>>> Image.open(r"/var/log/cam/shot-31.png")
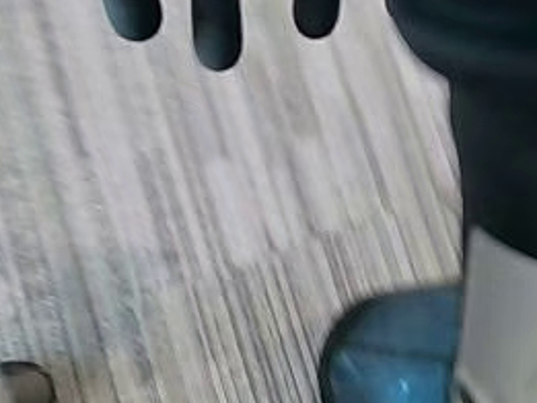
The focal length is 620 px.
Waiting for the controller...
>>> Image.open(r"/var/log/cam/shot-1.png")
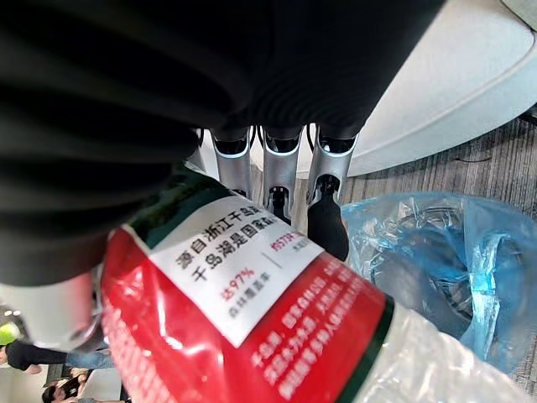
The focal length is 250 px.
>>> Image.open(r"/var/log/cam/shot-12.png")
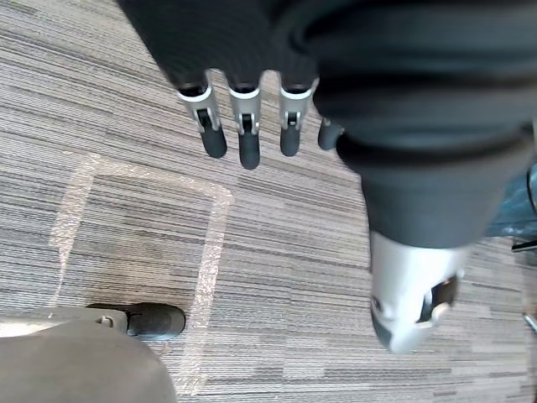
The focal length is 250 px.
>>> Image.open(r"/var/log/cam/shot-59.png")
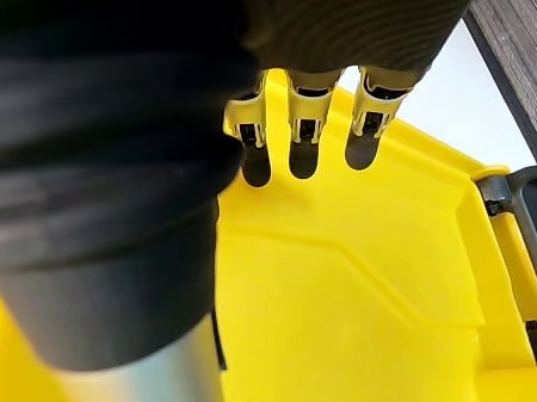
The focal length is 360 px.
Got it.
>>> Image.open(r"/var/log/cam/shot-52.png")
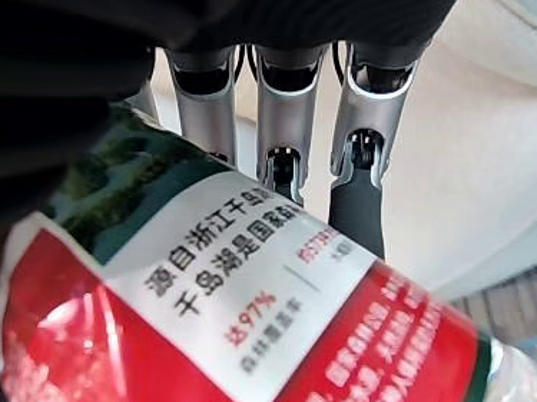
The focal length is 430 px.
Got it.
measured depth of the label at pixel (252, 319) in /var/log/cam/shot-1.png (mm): 63
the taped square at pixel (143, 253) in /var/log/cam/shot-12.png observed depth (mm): 532
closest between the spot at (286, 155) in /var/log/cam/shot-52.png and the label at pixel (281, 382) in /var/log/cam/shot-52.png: label at pixel (281, 382) in /var/log/cam/shot-52.png
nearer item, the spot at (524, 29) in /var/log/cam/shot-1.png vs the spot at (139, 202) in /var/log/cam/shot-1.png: spot at (139, 202) in /var/log/cam/shot-1.png
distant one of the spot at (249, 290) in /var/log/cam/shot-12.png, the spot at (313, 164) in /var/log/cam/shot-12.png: spot at (313, 164) in /var/log/cam/shot-12.png
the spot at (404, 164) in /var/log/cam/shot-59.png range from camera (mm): 280
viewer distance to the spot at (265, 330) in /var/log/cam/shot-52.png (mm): 69
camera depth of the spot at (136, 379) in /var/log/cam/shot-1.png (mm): 68
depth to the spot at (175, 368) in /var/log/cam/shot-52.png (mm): 65
